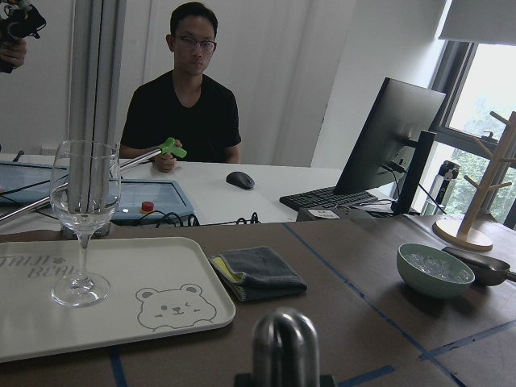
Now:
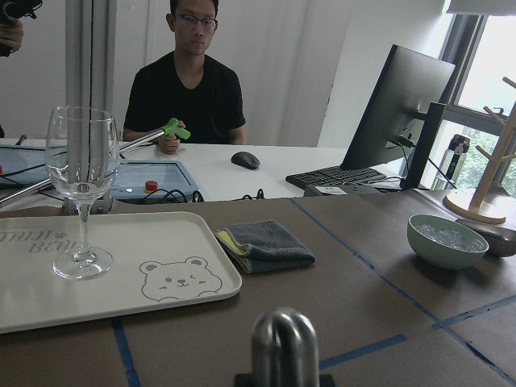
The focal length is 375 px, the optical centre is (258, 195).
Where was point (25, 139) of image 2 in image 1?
[22, 155]
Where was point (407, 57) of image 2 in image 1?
[399, 89]
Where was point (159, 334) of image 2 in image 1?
[154, 365]
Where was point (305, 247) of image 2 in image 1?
[297, 275]
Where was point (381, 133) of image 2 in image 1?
[374, 159]
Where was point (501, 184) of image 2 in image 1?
[489, 210]
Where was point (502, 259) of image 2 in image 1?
[489, 288]
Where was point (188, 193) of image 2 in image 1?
[183, 214]
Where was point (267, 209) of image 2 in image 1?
[261, 234]
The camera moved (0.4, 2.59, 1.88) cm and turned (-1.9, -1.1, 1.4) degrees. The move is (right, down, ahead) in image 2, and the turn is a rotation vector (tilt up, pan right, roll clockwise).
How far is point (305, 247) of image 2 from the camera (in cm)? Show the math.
Same point in image 1: (297, 275)
Lens distortion: small
With the camera's turn undone = (297, 275) rotated by (1.9, 1.1, -1.4) degrees = (306, 261)
Disparity in y = 261 - 247 = 14 px
Pixels from centre = 261 - 195 = 66 px
Depth = (focal length × move down - pixels from centre × move ahead) / disparity = (375 × 2.59 - 66 × 1.88) / 14 = (971.25 - 124.08) / 14 = 847.17 / 14 = 60.5 cm
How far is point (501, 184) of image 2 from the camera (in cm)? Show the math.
Same point in image 1: (489, 210)
Lens distortion: small
With the camera's turn undone = (489, 210) rotated by (1.9, 1.1, -1.4) degrees = (499, 192)
Disparity in y = 192 - 184 = 8 px, too small to triangulate
Depth ≈ 118.9 cm
